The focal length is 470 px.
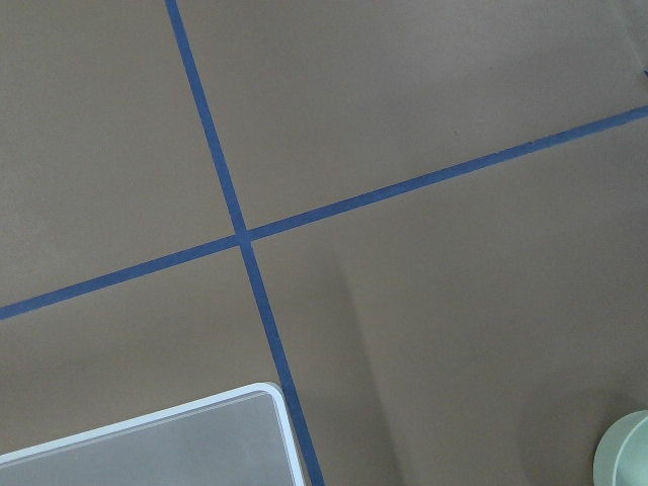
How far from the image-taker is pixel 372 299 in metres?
0.388

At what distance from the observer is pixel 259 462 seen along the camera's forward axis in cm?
36.3

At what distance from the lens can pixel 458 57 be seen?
1.401 feet

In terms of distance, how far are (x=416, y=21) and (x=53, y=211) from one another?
361 millimetres

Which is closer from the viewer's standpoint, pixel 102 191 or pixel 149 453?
pixel 149 453

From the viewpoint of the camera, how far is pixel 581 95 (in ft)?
1.389

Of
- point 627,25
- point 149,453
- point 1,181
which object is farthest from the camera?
point 627,25

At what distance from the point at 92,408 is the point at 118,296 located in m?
0.089

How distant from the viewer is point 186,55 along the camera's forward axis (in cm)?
42.1

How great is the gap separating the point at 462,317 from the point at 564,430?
11.8cm

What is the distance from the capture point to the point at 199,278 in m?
0.387

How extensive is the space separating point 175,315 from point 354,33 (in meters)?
0.294

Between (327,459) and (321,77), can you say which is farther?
(321,77)

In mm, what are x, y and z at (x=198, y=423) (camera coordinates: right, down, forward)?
(-98, 139, 368)

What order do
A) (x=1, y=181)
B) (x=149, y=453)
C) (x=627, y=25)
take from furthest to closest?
1. (x=627, y=25)
2. (x=1, y=181)
3. (x=149, y=453)

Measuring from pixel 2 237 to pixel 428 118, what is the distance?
37.5 centimetres

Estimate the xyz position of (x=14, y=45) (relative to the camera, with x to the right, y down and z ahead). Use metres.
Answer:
(-0.277, -0.180, 0.419)

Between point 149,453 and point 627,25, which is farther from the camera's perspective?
point 627,25

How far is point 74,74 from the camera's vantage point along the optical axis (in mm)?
415

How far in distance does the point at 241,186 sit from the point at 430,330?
199 mm

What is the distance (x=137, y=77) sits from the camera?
1.366 ft

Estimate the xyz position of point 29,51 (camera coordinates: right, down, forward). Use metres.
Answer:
(-0.263, -0.174, 0.418)

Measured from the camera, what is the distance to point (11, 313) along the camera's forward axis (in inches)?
14.91
